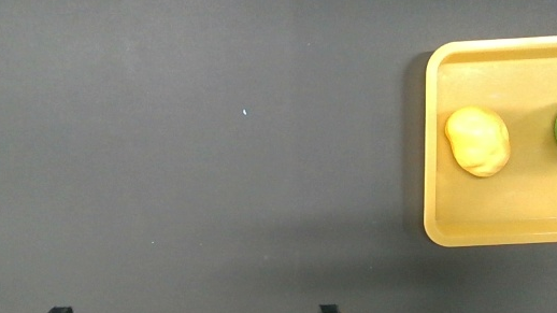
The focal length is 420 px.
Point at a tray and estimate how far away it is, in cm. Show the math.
Location: (513, 76)
Endpoints: (494, 40), (494, 243)
Size in the image = 243 - 40 = 203 px
Real size ~ 25.9 cm
Distance from the camera = focal length * real size / size in the image = 420 * 25.9 / 203 = 53.6 cm
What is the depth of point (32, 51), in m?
0.556
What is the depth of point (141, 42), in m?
0.551
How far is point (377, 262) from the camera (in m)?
0.587
